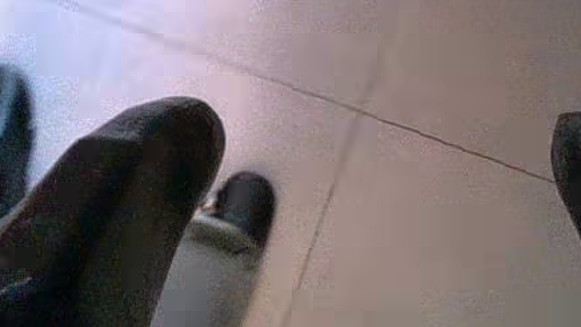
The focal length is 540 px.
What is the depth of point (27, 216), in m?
0.06
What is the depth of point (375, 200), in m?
0.64
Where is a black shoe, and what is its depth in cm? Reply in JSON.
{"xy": [244, 204], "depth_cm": 60.8}
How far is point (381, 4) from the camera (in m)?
0.65
